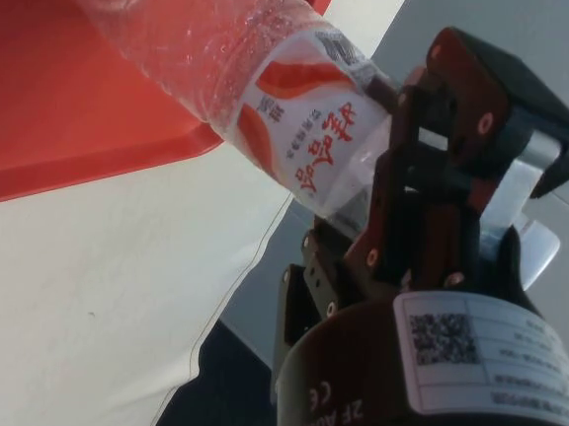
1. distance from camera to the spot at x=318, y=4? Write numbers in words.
forty centimetres
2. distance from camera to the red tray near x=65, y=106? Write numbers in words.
thirty-two centimetres
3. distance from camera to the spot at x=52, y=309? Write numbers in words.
forty-six centimetres
